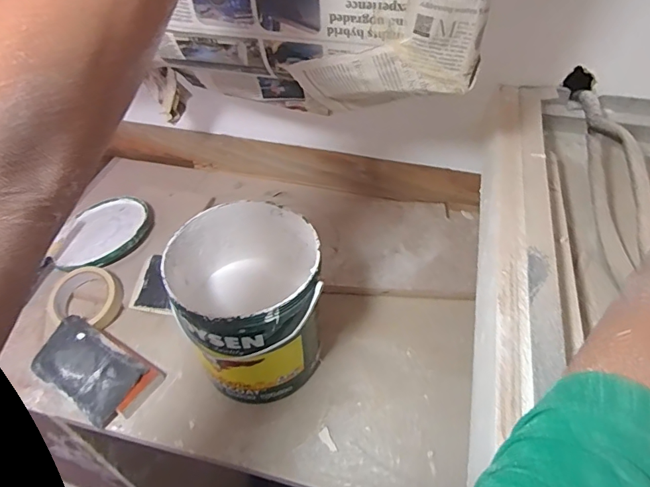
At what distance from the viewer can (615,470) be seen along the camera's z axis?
0.609ft

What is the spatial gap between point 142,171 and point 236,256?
39.8cm

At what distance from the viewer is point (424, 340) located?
2.093 ft

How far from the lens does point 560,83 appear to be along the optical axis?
1.999ft

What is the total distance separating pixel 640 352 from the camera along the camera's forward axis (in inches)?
8.51

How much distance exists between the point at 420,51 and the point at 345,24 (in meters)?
0.066

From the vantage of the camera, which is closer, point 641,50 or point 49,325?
point 641,50

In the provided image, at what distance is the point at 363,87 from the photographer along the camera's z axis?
423 mm

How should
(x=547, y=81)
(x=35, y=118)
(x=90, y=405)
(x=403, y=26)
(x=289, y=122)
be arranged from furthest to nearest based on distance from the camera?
(x=289, y=122)
(x=547, y=81)
(x=90, y=405)
(x=403, y=26)
(x=35, y=118)

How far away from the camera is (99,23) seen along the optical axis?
208 mm

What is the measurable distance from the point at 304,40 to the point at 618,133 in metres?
0.388

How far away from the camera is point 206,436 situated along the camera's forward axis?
54.5cm

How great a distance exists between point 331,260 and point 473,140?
0.945 feet

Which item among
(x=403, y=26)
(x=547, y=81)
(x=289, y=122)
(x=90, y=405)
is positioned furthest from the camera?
(x=289, y=122)

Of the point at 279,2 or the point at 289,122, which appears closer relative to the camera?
the point at 279,2

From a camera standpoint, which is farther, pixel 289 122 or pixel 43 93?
pixel 289 122

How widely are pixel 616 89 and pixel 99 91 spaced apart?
0.641m

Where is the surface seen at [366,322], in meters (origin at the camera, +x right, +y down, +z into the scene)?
(0.061, 0.115, 0.661)

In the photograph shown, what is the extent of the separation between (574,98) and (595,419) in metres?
0.549

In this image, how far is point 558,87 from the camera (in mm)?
610

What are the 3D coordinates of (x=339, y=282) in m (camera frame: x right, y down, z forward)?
(0.022, 0.060, 0.690)

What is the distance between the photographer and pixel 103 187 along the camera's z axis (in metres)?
0.837

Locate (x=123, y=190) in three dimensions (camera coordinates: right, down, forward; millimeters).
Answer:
(-374, -98, 840)
